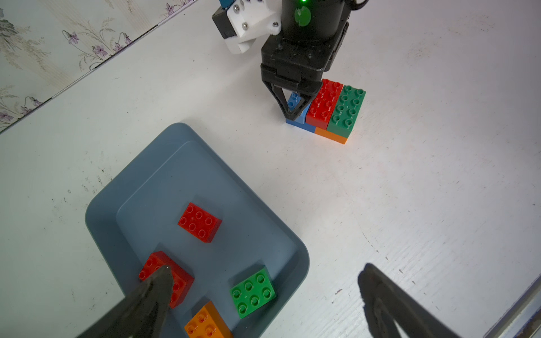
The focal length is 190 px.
**Relative to the gripper, which way, right or left in the camera view, is the green oblong brick at [344, 115]'s sideways misalignment?**
right

**In a per-half count of items, which half's total, right or left, does the blue-grey plastic tray at [177, 173] not add to?**
right

